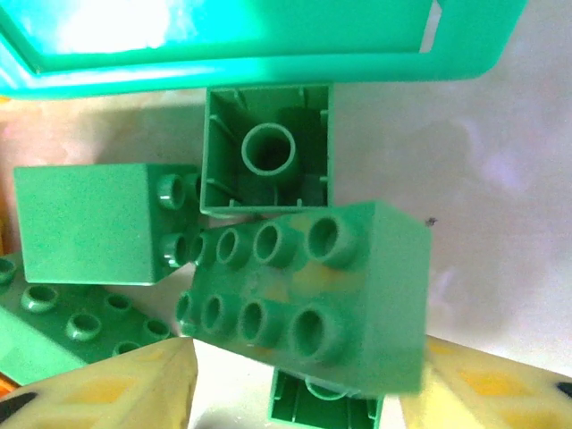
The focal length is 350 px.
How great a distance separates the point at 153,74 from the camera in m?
0.086

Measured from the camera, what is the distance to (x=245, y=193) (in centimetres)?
10.3

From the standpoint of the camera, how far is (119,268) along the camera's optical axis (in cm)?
9.1

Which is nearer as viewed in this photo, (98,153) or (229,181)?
(229,181)

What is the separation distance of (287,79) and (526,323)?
0.345 feet

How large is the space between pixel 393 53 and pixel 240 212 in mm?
51

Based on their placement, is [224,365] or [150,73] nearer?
[150,73]

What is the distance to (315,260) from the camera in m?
0.064

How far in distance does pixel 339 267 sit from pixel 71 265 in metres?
0.074

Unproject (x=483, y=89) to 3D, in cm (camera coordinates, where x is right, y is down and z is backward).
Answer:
(5.8, -3.7, -10.2)

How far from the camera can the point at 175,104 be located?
0.115m

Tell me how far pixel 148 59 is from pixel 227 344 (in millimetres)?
70

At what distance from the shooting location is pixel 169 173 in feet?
0.316

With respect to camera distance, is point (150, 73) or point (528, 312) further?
point (528, 312)

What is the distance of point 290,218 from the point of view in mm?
74

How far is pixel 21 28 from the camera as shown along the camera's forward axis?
0.255 ft

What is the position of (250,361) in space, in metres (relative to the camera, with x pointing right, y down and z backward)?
(-0.014, 0.053, -0.124)
